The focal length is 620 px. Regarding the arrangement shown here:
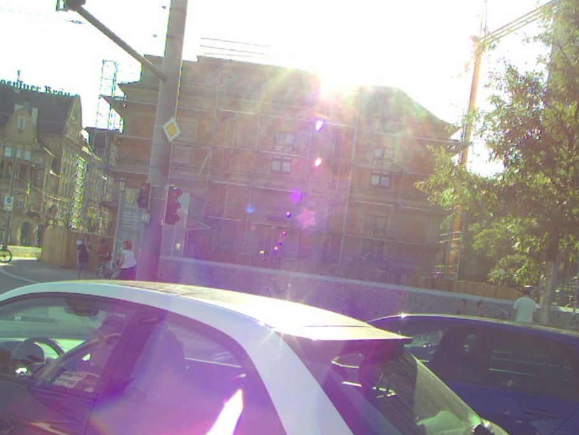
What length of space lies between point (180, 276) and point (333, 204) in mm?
18683

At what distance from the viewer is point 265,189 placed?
120 ft

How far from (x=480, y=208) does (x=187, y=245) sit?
2035 cm

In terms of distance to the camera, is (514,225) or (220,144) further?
(220,144)

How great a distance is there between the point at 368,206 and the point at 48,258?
63.6ft

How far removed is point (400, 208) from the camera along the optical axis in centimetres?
3748

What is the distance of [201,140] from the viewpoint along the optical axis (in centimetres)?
3860

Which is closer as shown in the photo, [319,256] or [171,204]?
[171,204]

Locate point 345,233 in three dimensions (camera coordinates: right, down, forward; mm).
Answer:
(3307, 969, 37216)

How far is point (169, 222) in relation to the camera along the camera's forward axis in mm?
13542

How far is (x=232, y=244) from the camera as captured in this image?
37.3 m

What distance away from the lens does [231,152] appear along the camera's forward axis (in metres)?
38.6

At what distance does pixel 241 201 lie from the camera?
37599 millimetres

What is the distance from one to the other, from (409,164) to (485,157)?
96.2 ft

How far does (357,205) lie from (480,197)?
28655 mm

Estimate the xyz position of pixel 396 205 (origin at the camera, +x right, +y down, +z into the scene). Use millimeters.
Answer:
(6303, -632, 37438)

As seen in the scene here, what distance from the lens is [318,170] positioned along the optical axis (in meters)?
37.9

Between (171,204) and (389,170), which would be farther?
(389,170)

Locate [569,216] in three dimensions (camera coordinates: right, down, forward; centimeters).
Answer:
(426, 1, 973)

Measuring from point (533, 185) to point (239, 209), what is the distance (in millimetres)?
29107

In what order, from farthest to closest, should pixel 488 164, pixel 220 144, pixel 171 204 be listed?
pixel 220 144 > pixel 171 204 > pixel 488 164

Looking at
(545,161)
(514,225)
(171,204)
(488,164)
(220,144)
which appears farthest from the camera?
(220,144)

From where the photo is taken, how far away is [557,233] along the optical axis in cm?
979
